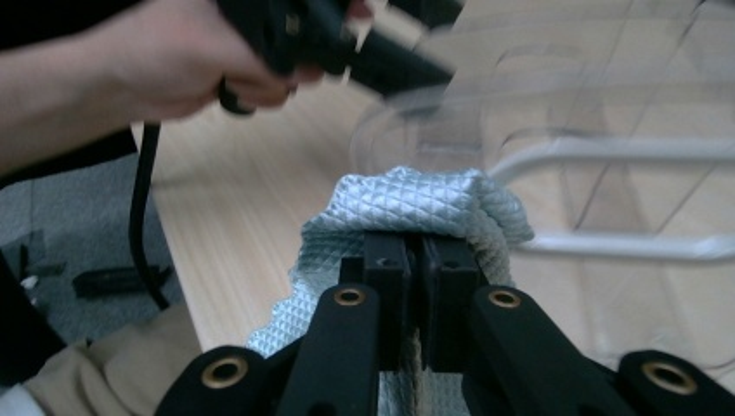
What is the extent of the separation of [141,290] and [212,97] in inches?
38.93

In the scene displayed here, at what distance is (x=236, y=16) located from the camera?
0.157 metres

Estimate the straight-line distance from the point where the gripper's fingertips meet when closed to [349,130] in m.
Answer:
0.223

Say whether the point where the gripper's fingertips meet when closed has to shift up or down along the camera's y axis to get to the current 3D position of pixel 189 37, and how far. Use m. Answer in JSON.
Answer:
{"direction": "up", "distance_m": 0.090}

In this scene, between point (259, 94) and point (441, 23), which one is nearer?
point (259, 94)

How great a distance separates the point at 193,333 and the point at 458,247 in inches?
11.56

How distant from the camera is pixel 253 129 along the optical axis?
336 mm

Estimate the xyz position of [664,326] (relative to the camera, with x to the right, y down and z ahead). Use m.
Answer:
(0.149, 0.059, 0.187)

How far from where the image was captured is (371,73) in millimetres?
154

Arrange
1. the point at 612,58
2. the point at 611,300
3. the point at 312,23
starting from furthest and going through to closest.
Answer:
the point at 612,58 > the point at 611,300 > the point at 312,23

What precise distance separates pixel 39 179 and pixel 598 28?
1779 mm

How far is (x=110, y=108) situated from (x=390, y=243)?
8.07 inches

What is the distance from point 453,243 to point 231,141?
287 millimetres

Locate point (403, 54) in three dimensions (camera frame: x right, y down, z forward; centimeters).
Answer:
(1.5, -6.1, 14.9)

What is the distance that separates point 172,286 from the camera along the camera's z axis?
97.6cm

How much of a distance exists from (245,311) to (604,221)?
0.224 m

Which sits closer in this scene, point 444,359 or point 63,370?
point 444,359

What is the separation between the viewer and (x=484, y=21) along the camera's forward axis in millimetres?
435

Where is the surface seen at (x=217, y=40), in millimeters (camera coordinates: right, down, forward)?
(-69, -78, 173)

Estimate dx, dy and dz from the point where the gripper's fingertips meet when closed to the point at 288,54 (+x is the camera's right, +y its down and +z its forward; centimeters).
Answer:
(-3.9, -6.8, 3.2)

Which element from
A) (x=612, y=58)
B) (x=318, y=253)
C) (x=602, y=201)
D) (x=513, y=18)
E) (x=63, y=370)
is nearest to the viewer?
(x=318, y=253)

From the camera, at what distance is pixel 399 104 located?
161mm

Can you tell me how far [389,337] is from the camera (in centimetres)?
7.6

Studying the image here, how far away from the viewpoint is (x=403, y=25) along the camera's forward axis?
0.447m

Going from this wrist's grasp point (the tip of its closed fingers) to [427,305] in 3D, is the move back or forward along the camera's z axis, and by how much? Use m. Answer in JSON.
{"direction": "back", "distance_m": 0.036}

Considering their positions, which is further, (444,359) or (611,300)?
(611,300)

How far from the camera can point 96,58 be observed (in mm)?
191
